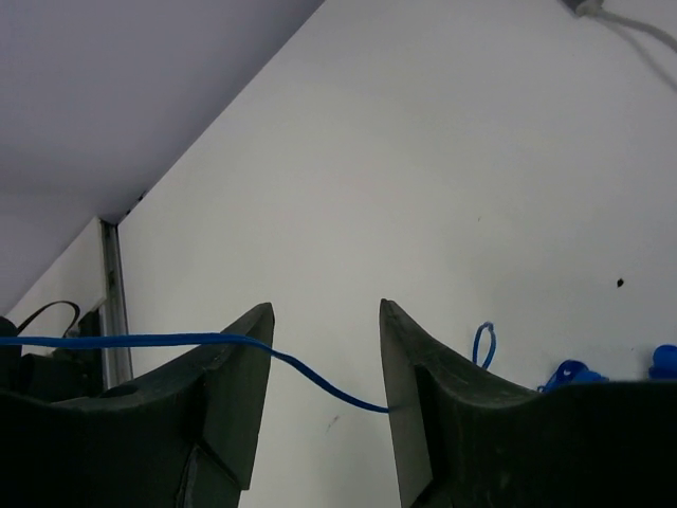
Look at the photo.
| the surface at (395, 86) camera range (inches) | 15 |
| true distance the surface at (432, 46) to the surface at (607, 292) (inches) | 10 |
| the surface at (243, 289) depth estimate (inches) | 15 |
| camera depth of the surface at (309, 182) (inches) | 15 |
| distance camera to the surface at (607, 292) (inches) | 8 |
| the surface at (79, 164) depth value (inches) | 23 |
